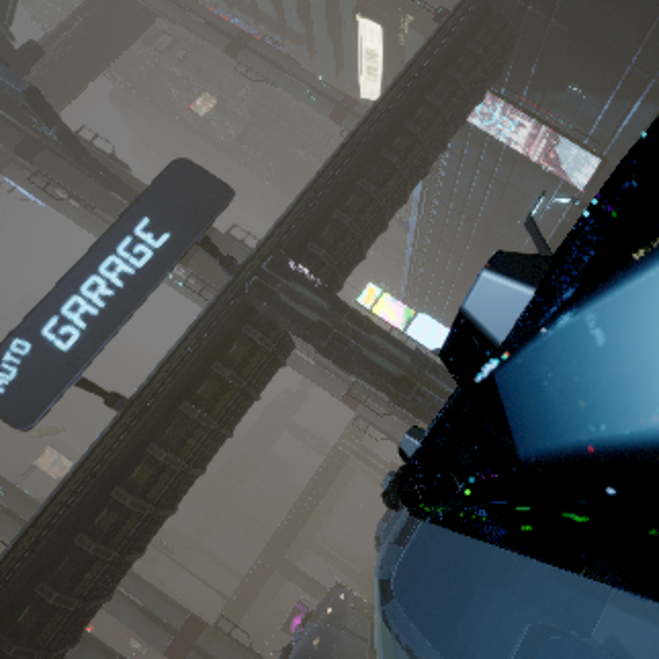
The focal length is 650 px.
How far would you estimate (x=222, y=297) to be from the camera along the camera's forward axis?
19738 mm

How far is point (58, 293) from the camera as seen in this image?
18.1 metres

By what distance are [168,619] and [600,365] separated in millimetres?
41121

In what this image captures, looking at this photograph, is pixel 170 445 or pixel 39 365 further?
pixel 170 445

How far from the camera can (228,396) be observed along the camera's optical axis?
19.9 metres

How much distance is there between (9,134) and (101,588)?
75.4ft

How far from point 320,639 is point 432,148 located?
1918cm

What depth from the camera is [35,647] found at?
61.4 ft

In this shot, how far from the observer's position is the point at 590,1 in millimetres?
19482

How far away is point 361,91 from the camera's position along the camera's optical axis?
183 ft

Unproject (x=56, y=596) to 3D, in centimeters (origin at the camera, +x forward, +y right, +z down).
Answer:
(1856, -649, 649)

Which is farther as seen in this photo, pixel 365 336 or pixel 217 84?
pixel 217 84

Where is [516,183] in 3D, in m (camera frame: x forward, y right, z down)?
(31.93, 9.64, -7.53)

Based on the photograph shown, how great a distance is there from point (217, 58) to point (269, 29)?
21.0 meters

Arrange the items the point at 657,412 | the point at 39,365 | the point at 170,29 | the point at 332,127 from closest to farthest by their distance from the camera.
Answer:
the point at 657,412 → the point at 39,365 → the point at 332,127 → the point at 170,29

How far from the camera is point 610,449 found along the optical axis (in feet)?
1.50

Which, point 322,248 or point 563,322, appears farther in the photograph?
point 322,248

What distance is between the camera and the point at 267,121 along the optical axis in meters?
78.5

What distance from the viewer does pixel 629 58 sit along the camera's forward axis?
20648mm

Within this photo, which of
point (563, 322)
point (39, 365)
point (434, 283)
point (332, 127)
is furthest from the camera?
point (332, 127)

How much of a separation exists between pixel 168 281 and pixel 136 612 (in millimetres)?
18211

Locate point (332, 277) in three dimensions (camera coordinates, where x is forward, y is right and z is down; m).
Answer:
(20.99, 0.23, -1.71)

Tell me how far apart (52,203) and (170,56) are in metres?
42.7
